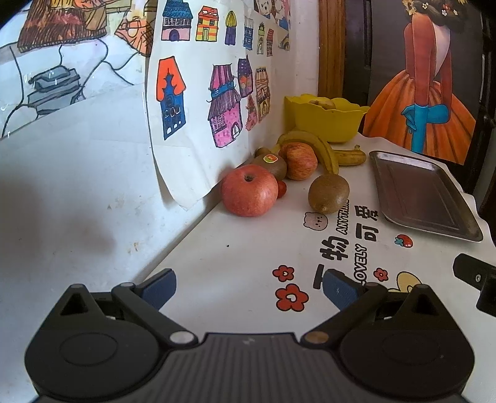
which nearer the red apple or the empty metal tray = red apple
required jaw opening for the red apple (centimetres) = 7.3
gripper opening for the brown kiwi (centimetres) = 5.4
